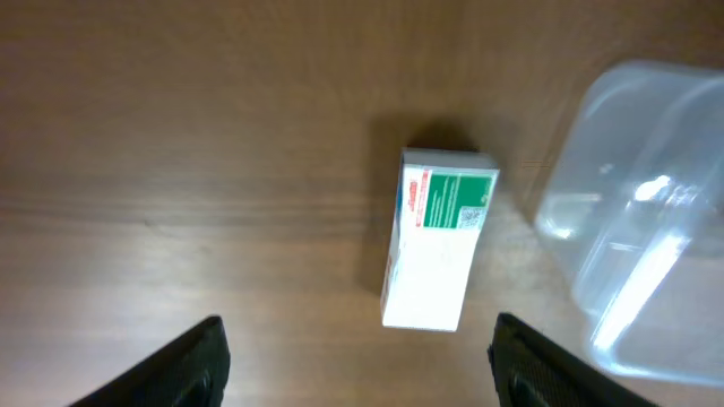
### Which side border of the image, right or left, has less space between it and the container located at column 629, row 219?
right

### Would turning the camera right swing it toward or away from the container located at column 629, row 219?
toward

